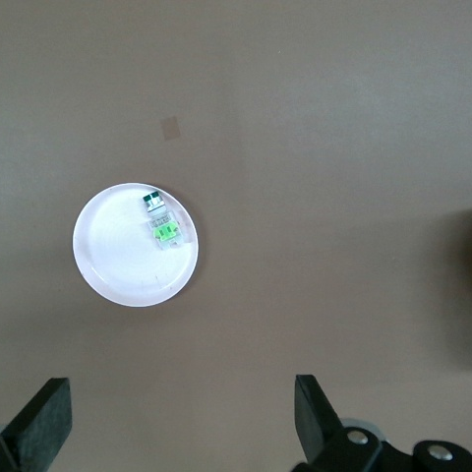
**Question:** Which vertical rule-of-thirds line is the switch at [159, 224] farther from: left or right?
**Answer:** right

**Question:** In an unaltered print of this photo, which half, right or left, should you tell a friend to check for the switch at [159, 224]?
**Answer:** left

**Question:** Hit the plate at [123, 275] sideways toward the nearest side edge of the frame. Which way is that, right or left?
**Answer:** left

